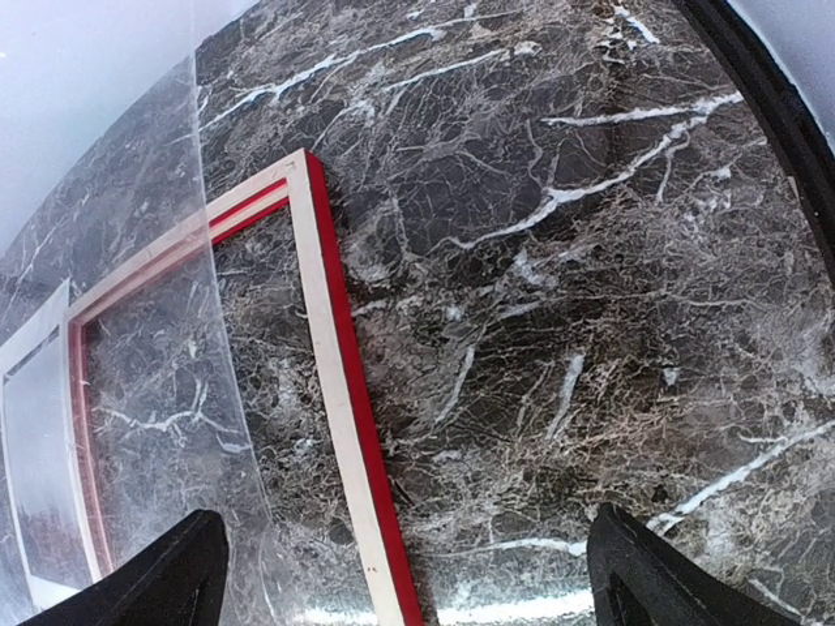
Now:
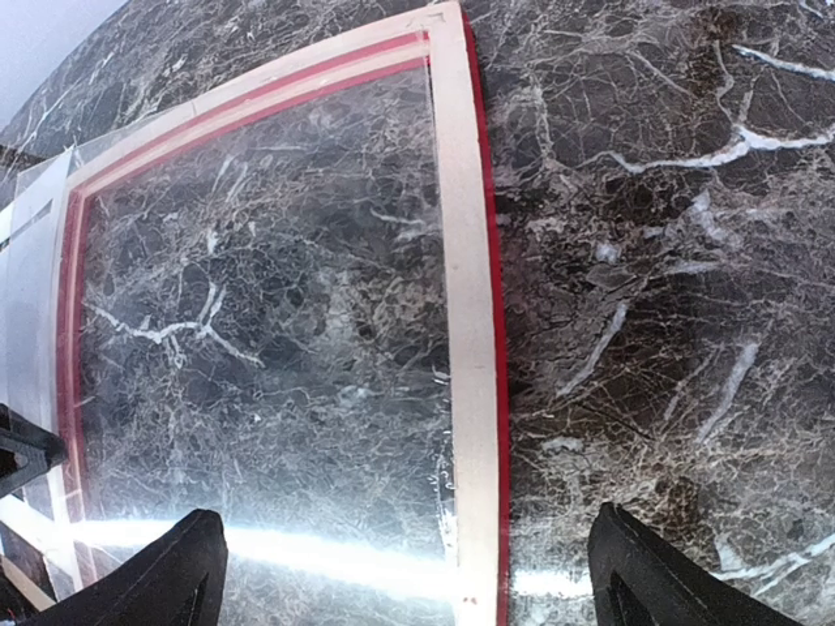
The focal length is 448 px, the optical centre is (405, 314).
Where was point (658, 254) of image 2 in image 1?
[491, 306]
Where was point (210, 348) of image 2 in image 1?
[203, 429]
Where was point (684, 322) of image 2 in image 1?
[519, 352]
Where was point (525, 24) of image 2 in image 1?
[382, 146]
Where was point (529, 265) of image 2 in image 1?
[402, 333]
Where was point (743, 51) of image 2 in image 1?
[550, 122]
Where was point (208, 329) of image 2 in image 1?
[199, 414]
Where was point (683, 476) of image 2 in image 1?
[543, 466]
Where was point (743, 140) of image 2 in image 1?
[551, 199]
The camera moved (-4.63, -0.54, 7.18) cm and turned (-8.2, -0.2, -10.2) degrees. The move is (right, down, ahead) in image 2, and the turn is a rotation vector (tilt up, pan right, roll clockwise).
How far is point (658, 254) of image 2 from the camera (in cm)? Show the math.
In image 1: (491, 306)
Lens distortion: too large to triangulate
Estimated depth ≈ 14.5 cm
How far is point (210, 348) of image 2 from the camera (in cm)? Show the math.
In image 1: (203, 429)
Lens distortion: too large to triangulate
Estimated depth ≈ 22.3 cm
